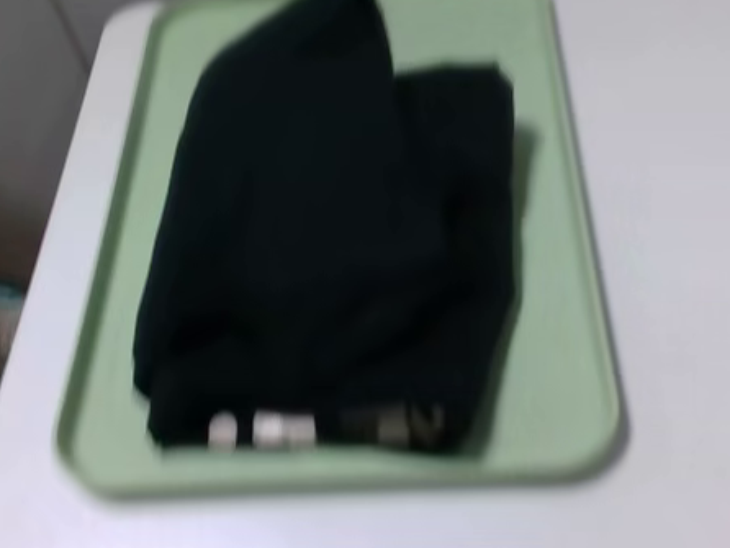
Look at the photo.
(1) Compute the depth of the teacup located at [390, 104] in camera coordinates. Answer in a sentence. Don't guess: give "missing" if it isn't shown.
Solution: missing
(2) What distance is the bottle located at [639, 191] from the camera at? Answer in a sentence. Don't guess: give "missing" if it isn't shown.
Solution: missing
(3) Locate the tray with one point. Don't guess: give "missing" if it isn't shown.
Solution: [573, 344]
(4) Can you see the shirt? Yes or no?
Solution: Yes
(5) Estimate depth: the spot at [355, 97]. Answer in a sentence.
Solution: I'd say 513 mm.
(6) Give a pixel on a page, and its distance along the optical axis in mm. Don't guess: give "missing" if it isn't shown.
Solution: missing
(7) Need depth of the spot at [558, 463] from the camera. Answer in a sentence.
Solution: I'd say 423 mm.
